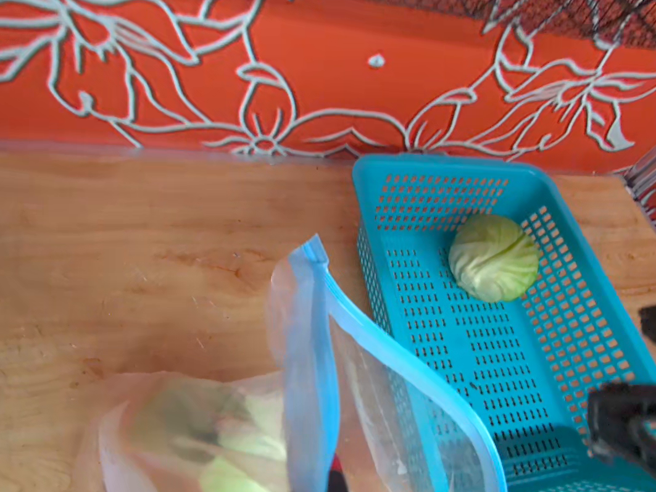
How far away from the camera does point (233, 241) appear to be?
1.565 feet

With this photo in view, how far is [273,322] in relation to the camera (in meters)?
0.081

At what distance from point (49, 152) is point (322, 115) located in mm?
332

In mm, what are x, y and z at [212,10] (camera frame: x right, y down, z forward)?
(-117, -222, 422)

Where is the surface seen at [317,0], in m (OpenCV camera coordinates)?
(-0.011, -0.237, 0.435)

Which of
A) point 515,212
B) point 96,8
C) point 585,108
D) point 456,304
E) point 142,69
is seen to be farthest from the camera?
point 585,108

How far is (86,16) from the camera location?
1.315 ft

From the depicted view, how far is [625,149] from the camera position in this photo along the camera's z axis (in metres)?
0.736

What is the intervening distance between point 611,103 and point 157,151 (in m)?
0.660

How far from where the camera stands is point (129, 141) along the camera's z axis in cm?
52.1

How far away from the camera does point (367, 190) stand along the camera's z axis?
1.511ft

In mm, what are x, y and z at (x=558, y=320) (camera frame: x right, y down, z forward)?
(265, 81, 484)

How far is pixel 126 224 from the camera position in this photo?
0.450m

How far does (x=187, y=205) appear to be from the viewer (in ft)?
1.589

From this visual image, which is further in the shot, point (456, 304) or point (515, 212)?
point (515, 212)

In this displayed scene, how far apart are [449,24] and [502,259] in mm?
258

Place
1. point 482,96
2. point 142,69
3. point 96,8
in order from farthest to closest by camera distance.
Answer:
point 482,96
point 142,69
point 96,8

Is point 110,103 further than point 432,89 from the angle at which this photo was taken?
No

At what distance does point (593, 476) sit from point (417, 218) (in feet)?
1.019

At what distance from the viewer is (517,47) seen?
0.529 m

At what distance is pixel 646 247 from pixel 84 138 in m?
0.829

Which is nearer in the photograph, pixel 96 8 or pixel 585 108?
pixel 96 8

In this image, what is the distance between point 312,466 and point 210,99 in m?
0.488
